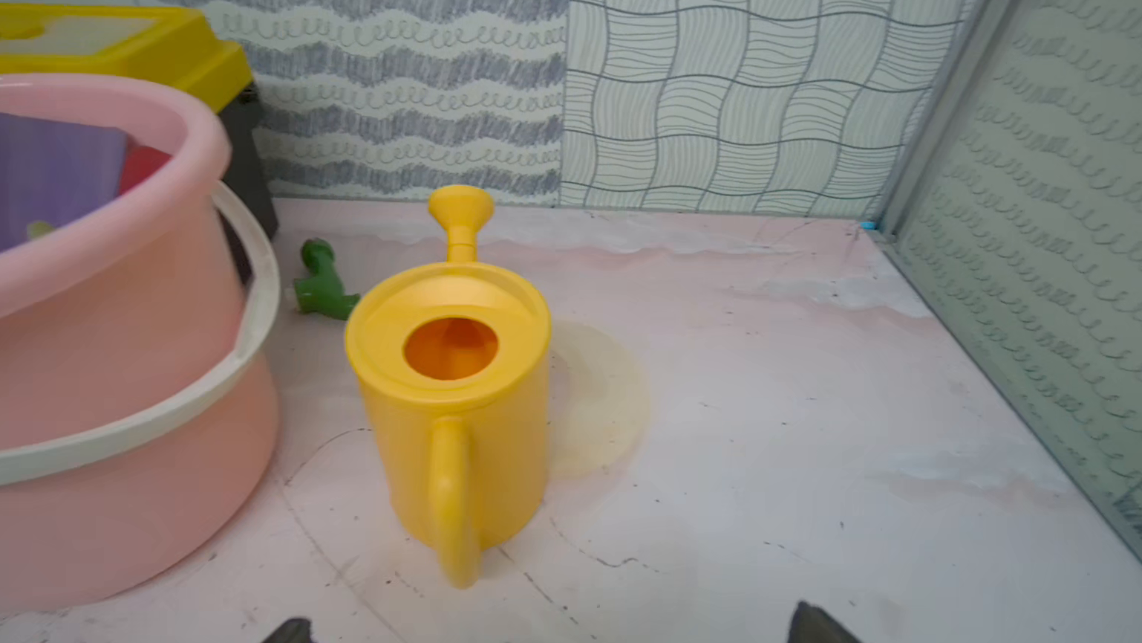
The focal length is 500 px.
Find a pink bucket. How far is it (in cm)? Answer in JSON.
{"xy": [62, 399], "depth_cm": 17.5}
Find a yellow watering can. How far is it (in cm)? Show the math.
Pixel: (448, 328)
Edge pixels: (368, 413), (548, 359)
Span in the image = sqrt((548 - 368)^2 + (413 - 359)^2) = 188 px
Actual span ≈ 8.1 cm
Depth = focal length * actual span / span in the image = 500 * 8.1 / 188 = 21.5 cm
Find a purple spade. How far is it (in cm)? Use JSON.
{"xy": [43, 167], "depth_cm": 25.5}
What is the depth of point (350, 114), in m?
0.537
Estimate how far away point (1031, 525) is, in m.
0.304
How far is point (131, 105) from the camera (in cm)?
25.8
